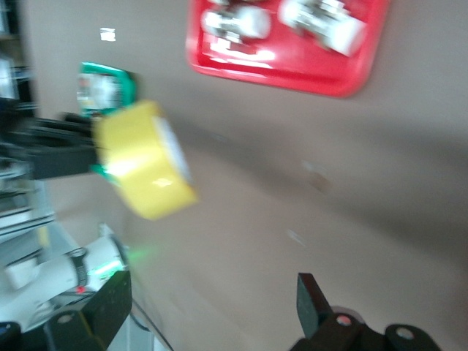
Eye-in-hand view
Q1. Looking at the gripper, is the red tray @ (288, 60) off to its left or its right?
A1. For the red tray @ (288, 60), it's right.

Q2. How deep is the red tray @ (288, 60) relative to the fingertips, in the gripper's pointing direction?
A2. Approx. 300mm.

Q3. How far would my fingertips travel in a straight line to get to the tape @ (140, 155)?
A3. 150mm, roughly.

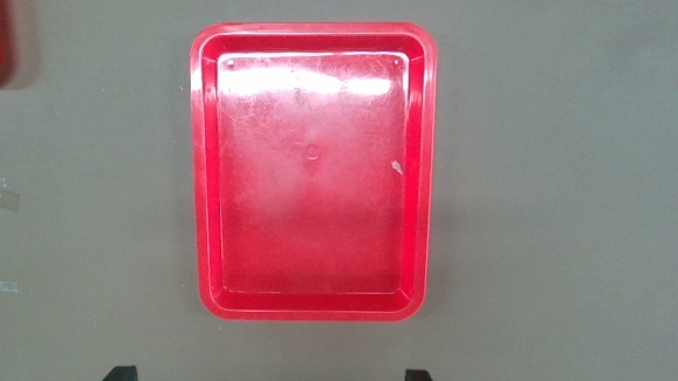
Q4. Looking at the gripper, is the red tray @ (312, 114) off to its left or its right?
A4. For the red tray @ (312, 114), it's right.

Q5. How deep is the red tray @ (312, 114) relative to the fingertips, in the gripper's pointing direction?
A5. Approx. 375mm.

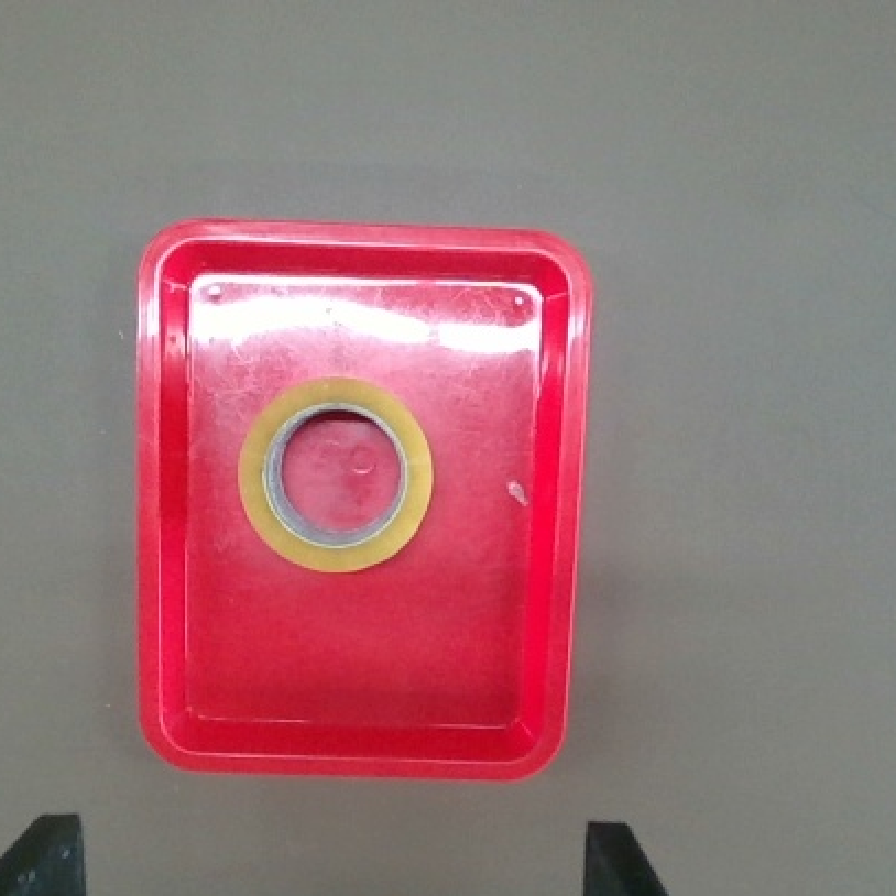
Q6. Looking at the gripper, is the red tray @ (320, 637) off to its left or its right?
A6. For the red tray @ (320, 637), it's left.

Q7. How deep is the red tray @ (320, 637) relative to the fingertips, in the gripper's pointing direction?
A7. Approx. 383mm.

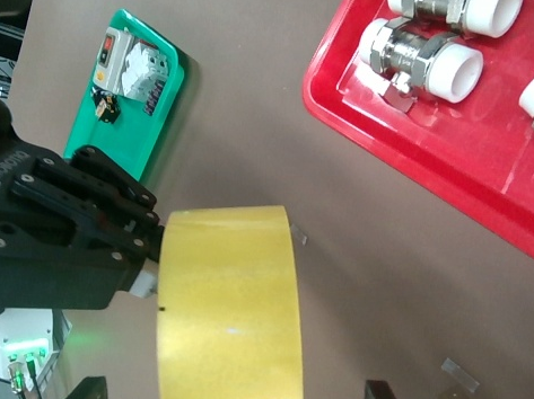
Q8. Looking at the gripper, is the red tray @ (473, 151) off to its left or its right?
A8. For the red tray @ (473, 151), it's right.

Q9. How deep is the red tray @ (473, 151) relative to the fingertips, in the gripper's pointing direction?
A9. Approx. 207mm.

